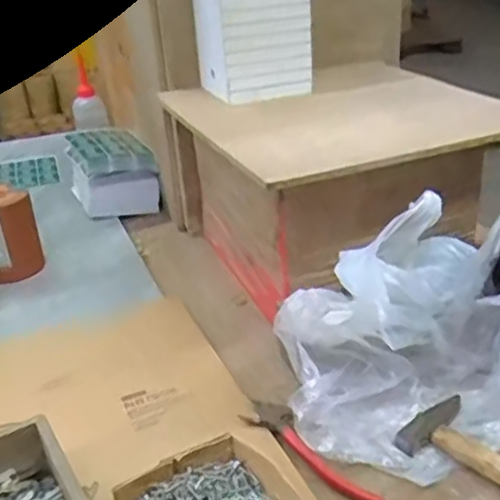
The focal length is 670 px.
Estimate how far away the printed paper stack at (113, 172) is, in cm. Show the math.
Edge pixels: (71, 171), (159, 171)
Actual size ≈ 13.0 cm
Apparent size = 159 − 71 = 88 px
Depth = focal length × actual size / apparent size = 670 × 13.0 / 88 = 99.0 cm
